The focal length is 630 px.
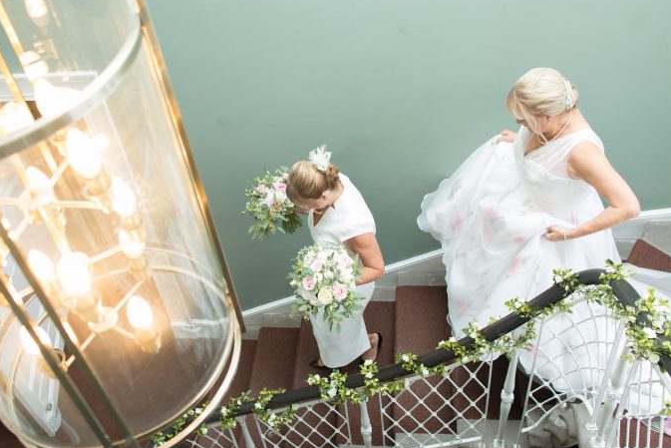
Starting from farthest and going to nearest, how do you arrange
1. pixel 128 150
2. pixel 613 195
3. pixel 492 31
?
pixel 492 31 > pixel 613 195 > pixel 128 150

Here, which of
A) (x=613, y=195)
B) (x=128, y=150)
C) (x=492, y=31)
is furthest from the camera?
(x=492, y=31)

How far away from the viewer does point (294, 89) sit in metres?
3.44

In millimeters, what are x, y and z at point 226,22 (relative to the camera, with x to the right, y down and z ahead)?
(-561, -1039, 3164)

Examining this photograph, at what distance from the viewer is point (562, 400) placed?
3.02m

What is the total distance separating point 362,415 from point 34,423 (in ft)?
6.65

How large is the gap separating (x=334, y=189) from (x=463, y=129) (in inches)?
37.7

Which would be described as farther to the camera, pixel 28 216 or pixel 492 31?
pixel 492 31

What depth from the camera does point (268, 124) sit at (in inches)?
141

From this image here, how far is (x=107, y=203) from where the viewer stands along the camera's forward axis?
1189 mm

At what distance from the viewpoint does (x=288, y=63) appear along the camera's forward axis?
10.9 ft

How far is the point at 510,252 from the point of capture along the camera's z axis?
318 cm

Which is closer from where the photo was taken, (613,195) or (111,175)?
(111,175)

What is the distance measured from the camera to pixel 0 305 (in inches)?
48.8

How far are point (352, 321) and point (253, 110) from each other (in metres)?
1.31

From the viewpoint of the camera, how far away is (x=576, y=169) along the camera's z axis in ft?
9.30

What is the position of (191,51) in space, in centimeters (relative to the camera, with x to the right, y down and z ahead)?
(-76, -92, 326)

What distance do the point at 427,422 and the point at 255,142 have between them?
184cm

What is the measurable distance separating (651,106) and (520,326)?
5.17ft

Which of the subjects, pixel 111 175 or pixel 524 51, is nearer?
pixel 111 175

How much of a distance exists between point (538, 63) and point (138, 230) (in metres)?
2.70

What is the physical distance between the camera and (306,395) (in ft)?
9.25

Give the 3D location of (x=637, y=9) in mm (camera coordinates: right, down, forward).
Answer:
(1478, -1054, 3119)
